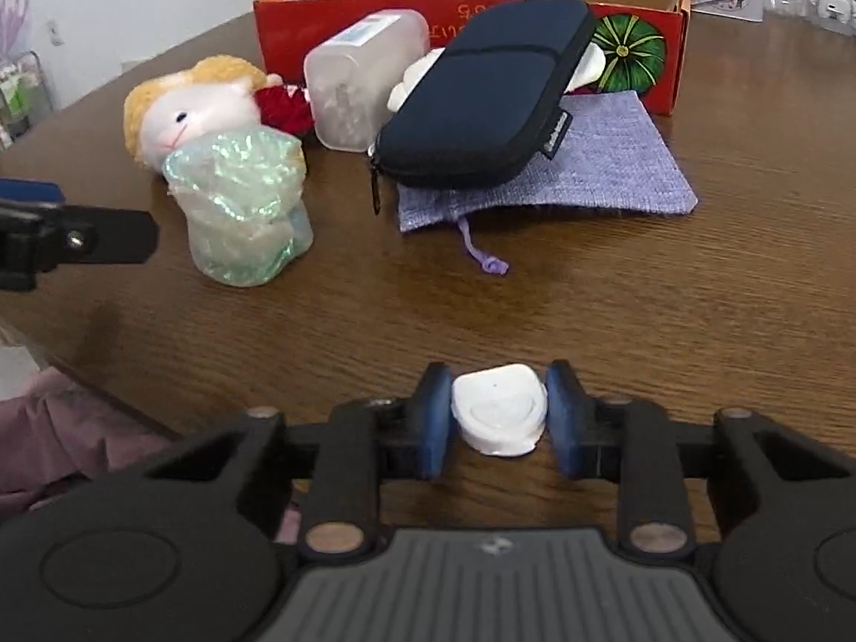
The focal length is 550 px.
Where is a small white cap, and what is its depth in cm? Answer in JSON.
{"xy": [499, 407], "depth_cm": 14.5}
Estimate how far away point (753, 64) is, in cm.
46.0
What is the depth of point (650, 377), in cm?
17.8
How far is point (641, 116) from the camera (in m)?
0.298
